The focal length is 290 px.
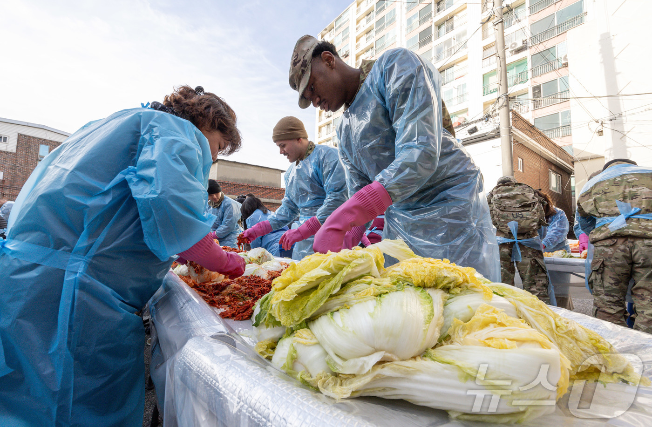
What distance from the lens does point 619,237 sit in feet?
11.2

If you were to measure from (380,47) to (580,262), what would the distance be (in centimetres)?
3635

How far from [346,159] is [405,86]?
2.68ft

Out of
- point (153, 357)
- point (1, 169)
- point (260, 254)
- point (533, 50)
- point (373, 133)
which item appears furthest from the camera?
point (1, 169)

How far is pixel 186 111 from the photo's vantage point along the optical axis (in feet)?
6.63

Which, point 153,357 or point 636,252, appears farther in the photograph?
point 636,252

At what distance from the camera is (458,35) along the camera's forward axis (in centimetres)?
2598

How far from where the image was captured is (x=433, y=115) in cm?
181

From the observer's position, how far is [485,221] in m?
2.17

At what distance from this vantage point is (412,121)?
1.81 meters

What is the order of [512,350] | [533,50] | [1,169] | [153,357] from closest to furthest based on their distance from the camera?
[512,350], [153,357], [533,50], [1,169]

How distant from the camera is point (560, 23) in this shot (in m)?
21.2

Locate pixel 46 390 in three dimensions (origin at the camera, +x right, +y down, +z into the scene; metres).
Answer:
(-1.26, 0.80, 1.32)

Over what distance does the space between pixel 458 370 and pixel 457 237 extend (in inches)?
59.2

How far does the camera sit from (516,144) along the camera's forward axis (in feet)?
44.4

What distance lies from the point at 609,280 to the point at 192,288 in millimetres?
4654

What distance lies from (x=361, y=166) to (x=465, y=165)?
2.54 feet

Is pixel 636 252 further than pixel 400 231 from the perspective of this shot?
Yes

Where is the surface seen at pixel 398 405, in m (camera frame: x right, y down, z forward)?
(0.19, 0.50, 0.76)

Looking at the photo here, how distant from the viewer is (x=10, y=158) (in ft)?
92.3

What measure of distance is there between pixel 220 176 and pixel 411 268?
2016 centimetres

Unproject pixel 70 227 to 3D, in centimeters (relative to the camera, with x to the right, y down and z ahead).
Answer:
(-124, 7, 142)
